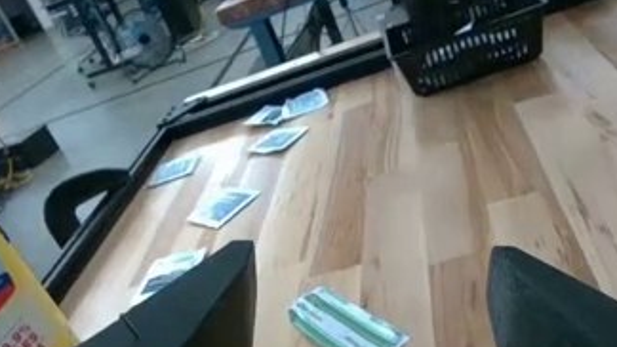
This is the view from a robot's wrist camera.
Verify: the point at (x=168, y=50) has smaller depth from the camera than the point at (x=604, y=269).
Nope.

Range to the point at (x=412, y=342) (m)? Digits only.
0.337

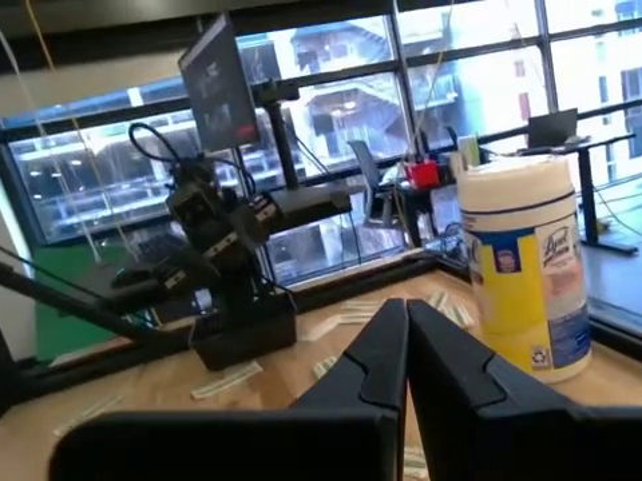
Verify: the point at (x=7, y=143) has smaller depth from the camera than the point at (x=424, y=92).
Yep.

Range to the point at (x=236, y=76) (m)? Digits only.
1.189

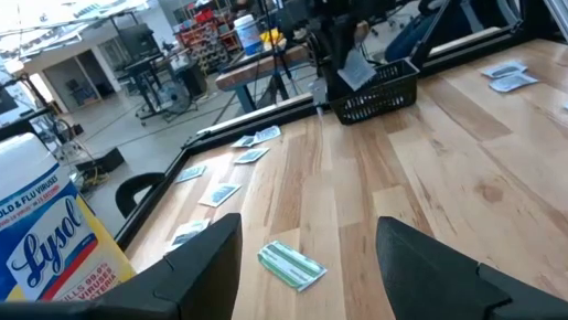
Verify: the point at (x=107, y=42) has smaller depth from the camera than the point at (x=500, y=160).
Nope.

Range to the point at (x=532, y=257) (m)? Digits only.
0.271

